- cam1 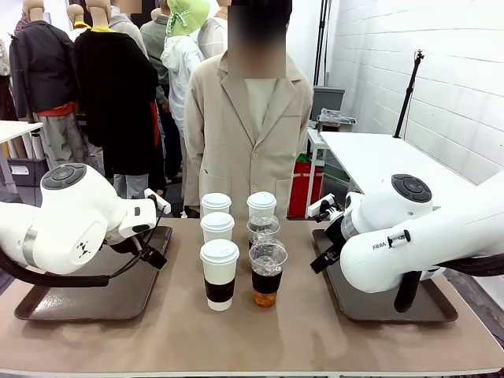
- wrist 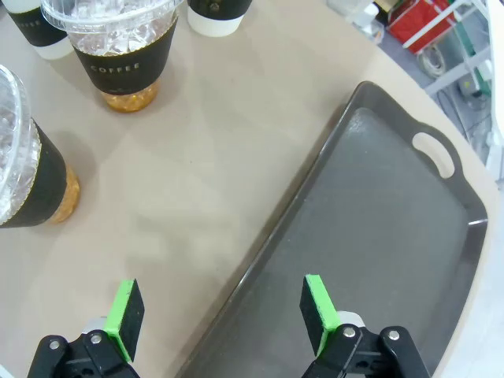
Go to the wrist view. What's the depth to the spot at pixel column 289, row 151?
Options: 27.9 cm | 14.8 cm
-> 27.9 cm
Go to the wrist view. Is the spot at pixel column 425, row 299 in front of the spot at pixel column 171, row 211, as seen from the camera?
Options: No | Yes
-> No
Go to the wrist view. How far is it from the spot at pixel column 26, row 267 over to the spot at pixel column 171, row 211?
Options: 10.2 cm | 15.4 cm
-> 15.4 cm
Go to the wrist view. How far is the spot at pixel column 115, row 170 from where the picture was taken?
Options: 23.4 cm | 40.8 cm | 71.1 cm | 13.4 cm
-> 23.4 cm
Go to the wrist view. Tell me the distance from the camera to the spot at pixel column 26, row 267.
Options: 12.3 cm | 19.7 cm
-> 19.7 cm
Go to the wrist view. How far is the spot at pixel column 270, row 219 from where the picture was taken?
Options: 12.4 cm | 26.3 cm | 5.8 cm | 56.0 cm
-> 26.3 cm
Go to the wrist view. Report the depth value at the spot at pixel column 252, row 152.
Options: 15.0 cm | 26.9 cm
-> 26.9 cm
